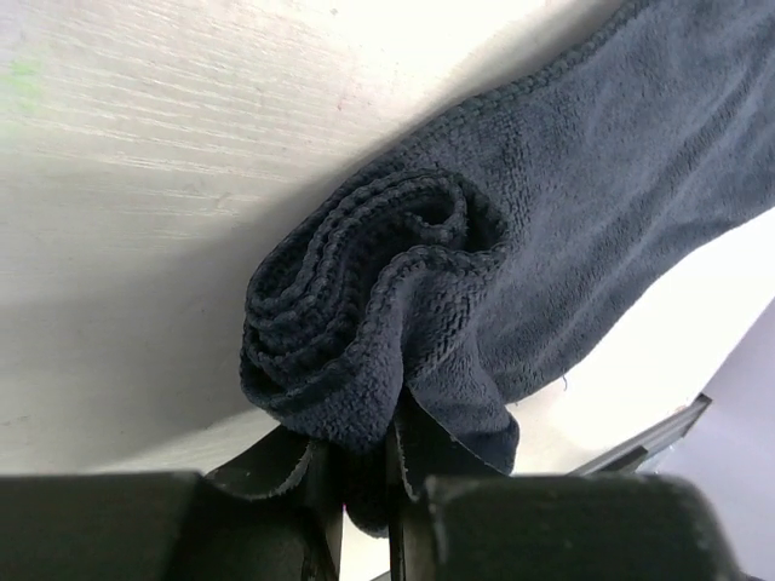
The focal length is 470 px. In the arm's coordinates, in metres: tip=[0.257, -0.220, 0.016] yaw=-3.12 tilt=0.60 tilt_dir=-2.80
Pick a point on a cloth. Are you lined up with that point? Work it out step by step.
Cloth: at (472, 263)
Where the gripper would land if it went straight down: (358, 359)
Error right in the picture ≈ 0.017 m
Error up in the picture ≈ 0.048 m
Picture right, in the arm's axes = (cos(yaw), sin(yaw)) = (cos(-3.12), sin(-3.12)) = (-1.000, -0.022)
Picture up, in the arm's axes = (-sin(yaw), cos(yaw)) = (0.022, -1.000)
Move = error right * picture right + error up * picture up = 0.017 * (-1.000, -0.022) + 0.048 * (0.022, -1.000) = (-0.016, -0.048) m
New position = tip + move = (0.257, -0.220) + (-0.016, -0.048) = (0.241, -0.268) m
Length of the move = sqrt((-0.016)^2 + (-0.048)^2) = 0.051 m
Lined up (within 0.02 m)? 0.051 >= 0.02, so no
